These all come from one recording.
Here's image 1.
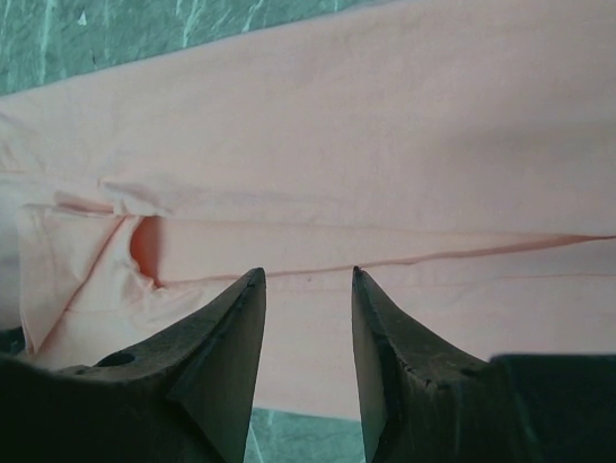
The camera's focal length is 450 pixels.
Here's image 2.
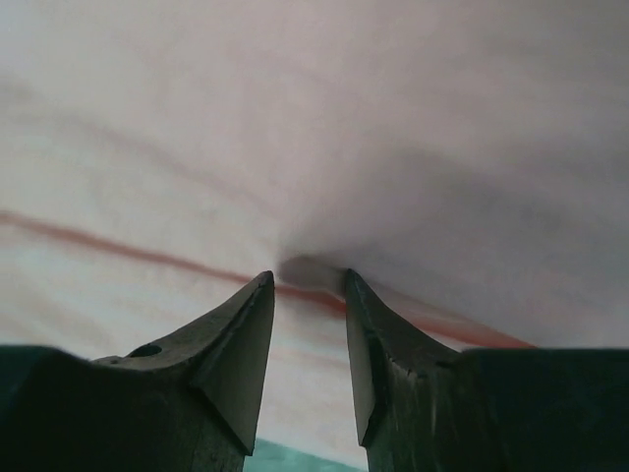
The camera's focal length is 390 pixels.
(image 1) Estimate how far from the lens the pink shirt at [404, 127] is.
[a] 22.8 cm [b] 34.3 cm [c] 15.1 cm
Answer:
[a]
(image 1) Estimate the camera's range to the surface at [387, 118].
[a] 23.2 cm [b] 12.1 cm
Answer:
[a]
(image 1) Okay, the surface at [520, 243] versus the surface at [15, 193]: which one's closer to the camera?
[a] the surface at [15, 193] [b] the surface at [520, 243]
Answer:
[b]
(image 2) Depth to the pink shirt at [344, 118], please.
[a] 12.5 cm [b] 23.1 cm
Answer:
[a]
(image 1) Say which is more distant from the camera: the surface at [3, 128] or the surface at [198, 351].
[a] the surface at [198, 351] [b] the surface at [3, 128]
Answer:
[b]
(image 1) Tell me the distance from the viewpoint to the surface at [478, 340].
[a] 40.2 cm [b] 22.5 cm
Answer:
[b]
